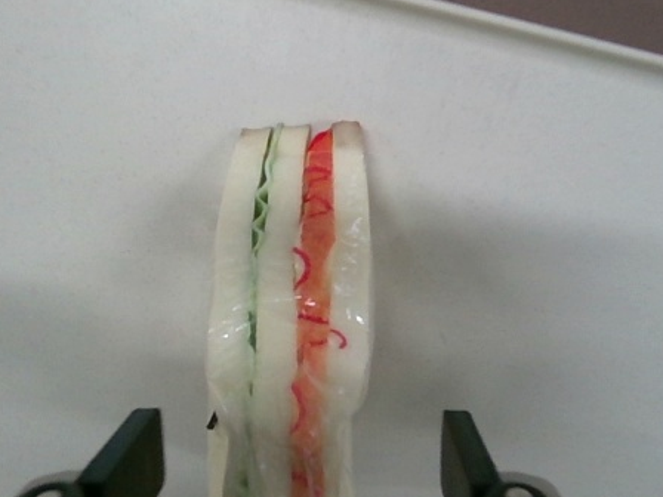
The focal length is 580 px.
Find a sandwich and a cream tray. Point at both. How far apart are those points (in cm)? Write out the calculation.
Sandwich: pixel (293, 354), depth ≈ 16.0 cm
Cream tray: pixel (51, 175), depth ≈ 22.3 cm
Gap across the image ≈ 11.6 cm
Depth gap = 22.3 − 16.0 = 6.3 cm
Total distance = √(gap across the image² + depth gap²) = √(11.6² + 6.3²) = 13.2 cm
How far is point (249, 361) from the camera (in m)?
0.159
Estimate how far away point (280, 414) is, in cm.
15.5
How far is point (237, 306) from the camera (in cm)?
16.7
